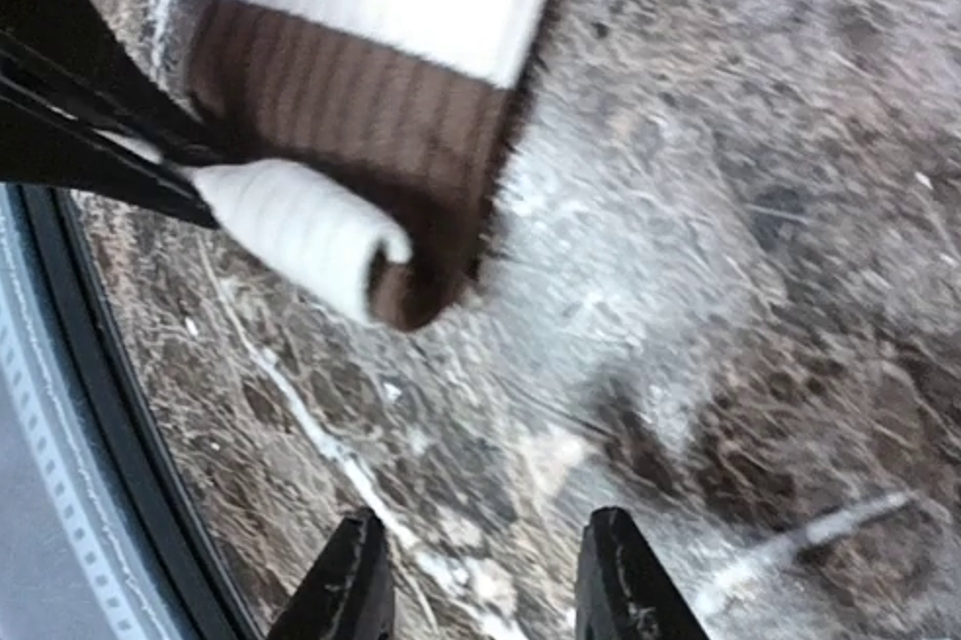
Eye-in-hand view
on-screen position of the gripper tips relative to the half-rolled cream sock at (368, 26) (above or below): below
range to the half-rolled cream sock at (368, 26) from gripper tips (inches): 3.8
